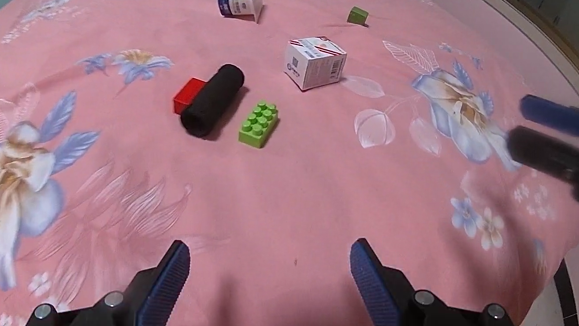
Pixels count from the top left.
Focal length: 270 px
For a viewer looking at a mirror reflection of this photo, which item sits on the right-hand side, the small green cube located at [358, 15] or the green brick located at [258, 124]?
the green brick
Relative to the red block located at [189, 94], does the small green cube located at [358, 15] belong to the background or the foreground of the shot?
the background
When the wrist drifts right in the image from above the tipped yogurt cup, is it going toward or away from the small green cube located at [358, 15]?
toward
